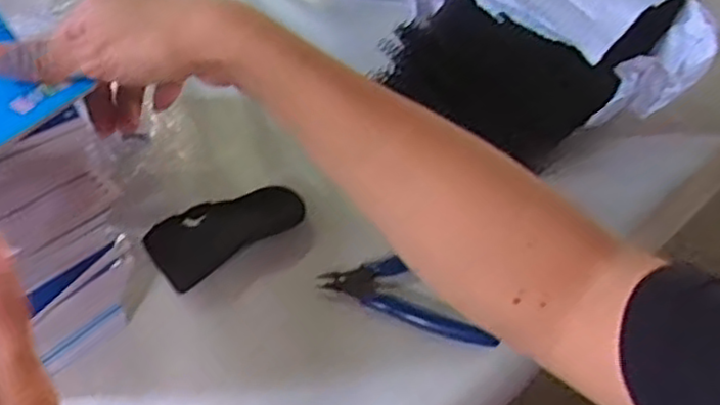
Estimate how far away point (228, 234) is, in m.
0.521
